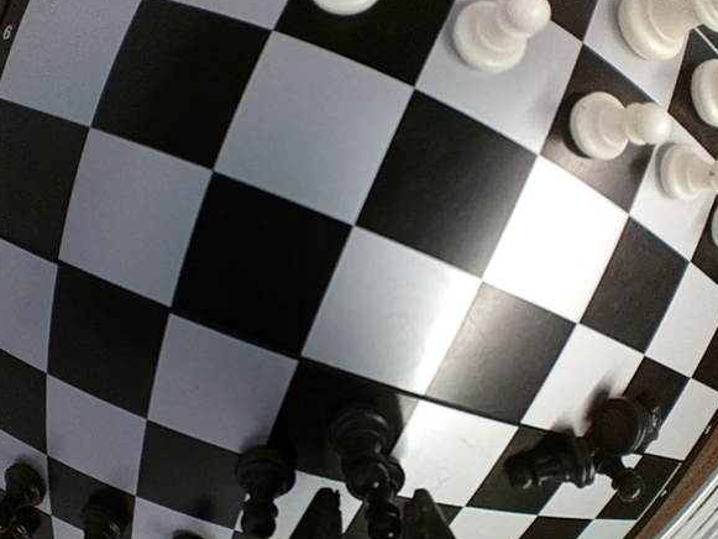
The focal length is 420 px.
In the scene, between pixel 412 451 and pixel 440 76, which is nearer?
pixel 440 76

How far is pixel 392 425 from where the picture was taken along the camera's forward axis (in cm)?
9.9

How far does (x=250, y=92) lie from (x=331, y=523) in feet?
0.29

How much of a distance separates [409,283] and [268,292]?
0.100ft

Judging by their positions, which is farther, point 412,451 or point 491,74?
point 412,451

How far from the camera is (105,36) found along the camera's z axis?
0.07 m

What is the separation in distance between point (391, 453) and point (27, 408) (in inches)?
4.17

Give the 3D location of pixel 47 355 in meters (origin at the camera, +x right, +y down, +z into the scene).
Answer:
(-0.082, 0.021, 0.087)

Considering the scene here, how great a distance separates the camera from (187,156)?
3.13 inches

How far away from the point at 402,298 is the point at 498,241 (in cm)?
2.5

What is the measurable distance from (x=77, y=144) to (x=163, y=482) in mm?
91

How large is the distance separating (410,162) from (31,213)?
0.293 ft

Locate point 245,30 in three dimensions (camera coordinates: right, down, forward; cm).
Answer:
(-2.3, -4.9, 7.4)

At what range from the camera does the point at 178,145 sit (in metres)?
0.08

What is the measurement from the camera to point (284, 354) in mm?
92

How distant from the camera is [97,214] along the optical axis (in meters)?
0.08

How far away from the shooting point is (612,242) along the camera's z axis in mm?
93

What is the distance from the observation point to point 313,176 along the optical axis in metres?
0.08

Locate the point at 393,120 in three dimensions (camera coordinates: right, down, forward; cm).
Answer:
(0.7, -3.1, 8.2)

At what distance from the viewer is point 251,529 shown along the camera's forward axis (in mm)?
78

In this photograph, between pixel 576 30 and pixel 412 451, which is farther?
pixel 412 451
